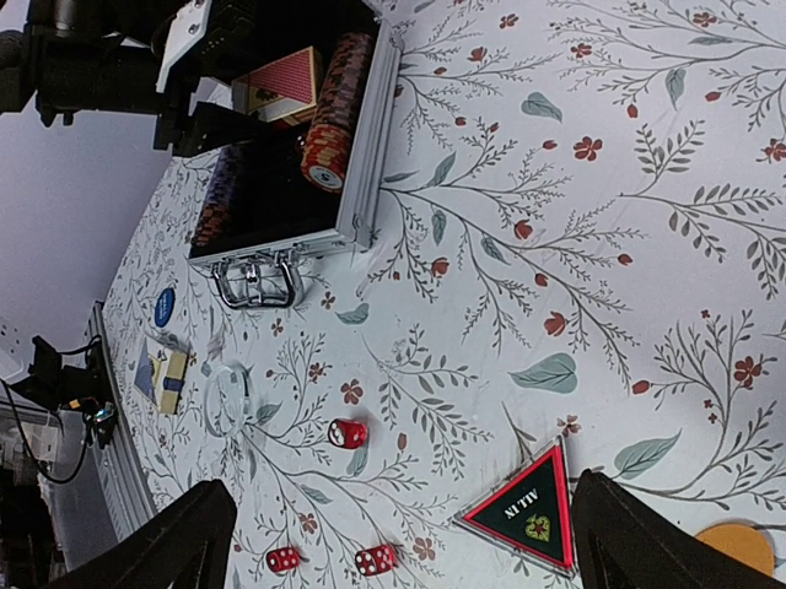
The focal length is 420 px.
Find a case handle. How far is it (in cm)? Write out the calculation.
Position in the image: (254, 297)
Edges: (255, 261), (261, 308)
Apparent size = √((261 − 255)² + (308 − 261)²) = 47 px
True size ≈ 3.7 cm
Distance from the camera = focal length × true size ÷ apparent size = 420 × 3.7 ÷ 47 = 33.1 cm
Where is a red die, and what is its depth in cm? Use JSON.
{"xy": [375, 561], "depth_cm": 19.5}
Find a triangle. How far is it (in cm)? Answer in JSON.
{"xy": [525, 518], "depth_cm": 17.1}
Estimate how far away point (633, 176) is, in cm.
18.9
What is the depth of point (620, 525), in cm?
7.3
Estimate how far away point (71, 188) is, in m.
0.546
